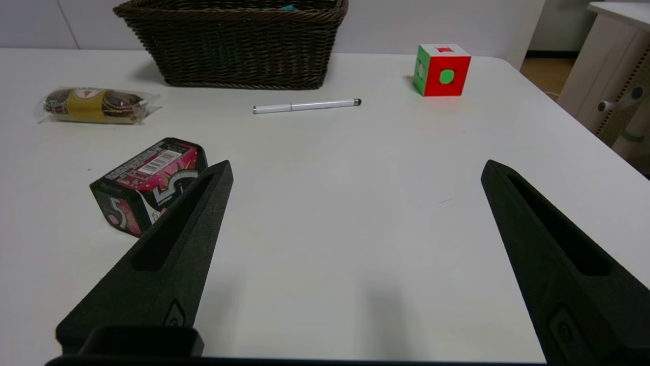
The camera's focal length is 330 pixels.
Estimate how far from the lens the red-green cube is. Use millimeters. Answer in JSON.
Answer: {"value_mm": 443}
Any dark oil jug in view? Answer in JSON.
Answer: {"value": false}
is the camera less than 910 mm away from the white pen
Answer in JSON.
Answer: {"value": true}
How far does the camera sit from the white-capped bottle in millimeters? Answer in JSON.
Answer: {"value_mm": null}
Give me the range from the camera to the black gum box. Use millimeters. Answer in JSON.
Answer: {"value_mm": 230}
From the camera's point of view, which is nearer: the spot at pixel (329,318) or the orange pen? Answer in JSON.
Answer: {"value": null}
